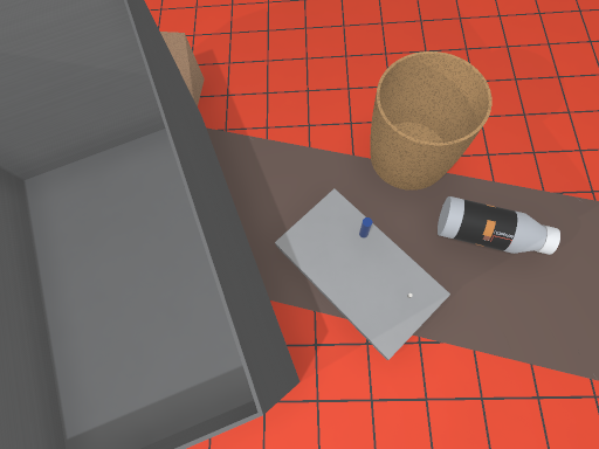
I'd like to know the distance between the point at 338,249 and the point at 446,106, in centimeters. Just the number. 21.3
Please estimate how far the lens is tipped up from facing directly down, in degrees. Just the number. 20
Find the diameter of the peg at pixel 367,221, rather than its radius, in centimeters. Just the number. 1.1
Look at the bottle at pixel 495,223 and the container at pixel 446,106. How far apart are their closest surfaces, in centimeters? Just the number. 2.5
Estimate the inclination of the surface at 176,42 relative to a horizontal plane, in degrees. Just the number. 55
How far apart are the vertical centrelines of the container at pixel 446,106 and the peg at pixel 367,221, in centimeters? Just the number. 12.7
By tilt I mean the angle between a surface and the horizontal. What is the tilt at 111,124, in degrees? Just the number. 90
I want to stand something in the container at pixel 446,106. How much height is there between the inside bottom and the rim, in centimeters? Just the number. 11.3
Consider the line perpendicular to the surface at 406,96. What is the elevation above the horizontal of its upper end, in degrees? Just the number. 4
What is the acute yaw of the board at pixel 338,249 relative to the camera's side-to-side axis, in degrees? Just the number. 47
